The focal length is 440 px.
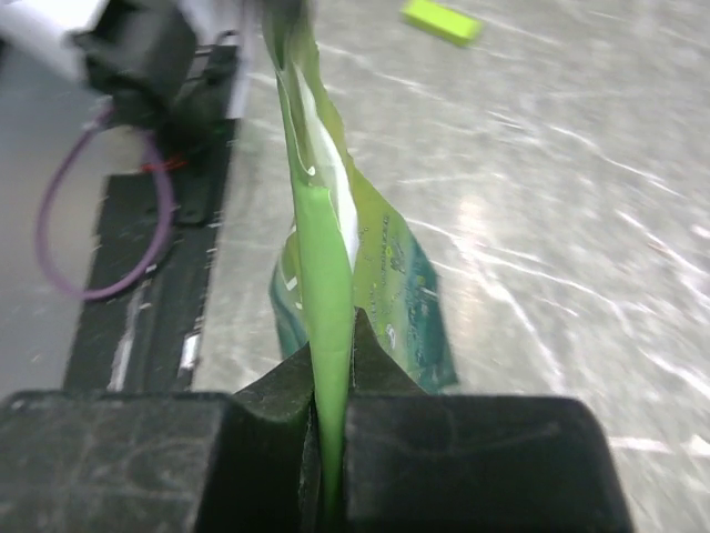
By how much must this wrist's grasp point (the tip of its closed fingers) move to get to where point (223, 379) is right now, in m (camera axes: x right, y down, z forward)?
(-0.117, 0.082, 0.230)

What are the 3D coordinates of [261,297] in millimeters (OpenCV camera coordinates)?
(-93, 30, 396)

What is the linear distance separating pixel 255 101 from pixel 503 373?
0.356 m

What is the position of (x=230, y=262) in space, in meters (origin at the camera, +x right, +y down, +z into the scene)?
(-0.124, -0.002, 0.407)

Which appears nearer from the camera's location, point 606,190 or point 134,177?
point 606,190

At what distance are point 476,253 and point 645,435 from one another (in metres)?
0.194

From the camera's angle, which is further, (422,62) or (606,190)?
(422,62)

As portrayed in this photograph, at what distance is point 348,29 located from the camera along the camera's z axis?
46.2 centimetres

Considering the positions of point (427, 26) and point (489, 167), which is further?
point (427, 26)

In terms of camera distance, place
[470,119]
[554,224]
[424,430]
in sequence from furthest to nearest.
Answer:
[470,119]
[554,224]
[424,430]

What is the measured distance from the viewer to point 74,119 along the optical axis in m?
0.459

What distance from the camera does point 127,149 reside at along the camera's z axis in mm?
444

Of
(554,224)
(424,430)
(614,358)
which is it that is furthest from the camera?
(554,224)

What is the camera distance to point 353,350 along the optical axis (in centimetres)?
10.1

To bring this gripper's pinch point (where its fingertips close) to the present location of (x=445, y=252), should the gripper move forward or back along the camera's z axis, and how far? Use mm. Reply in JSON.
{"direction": "forward", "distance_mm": 241}

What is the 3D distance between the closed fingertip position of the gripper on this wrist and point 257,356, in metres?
0.256

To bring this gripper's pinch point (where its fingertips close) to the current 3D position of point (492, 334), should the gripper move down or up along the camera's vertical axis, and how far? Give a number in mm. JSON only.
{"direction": "down", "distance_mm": 41}

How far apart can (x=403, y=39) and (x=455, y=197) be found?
185 millimetres

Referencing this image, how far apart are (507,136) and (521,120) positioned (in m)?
0.022

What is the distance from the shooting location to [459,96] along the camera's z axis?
16.89 inches

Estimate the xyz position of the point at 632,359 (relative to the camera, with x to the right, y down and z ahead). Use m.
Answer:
(0.220, 0.077, 0.353)

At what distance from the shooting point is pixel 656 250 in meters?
0.373

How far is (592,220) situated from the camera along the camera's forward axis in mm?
385

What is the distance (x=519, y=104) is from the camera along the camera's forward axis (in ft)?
1.381

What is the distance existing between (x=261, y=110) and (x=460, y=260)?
0.831 ft

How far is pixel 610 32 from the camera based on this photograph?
0.432 m

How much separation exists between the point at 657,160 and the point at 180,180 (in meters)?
0.449
